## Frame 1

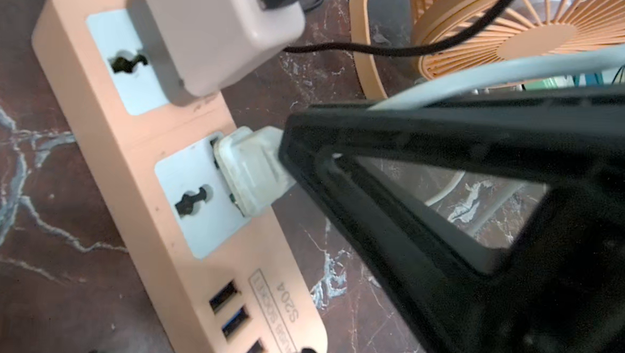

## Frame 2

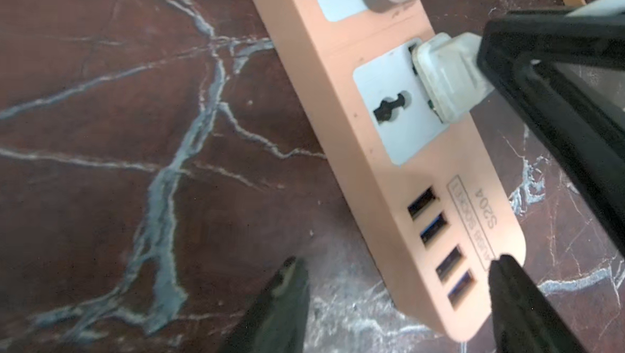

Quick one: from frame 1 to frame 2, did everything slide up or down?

up

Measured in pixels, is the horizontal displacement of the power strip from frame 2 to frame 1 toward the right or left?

left

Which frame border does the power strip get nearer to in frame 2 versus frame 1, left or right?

right

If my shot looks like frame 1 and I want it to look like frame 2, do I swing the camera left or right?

left

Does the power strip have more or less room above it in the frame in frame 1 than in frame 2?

more

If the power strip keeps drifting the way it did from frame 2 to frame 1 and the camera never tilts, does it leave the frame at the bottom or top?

bottom

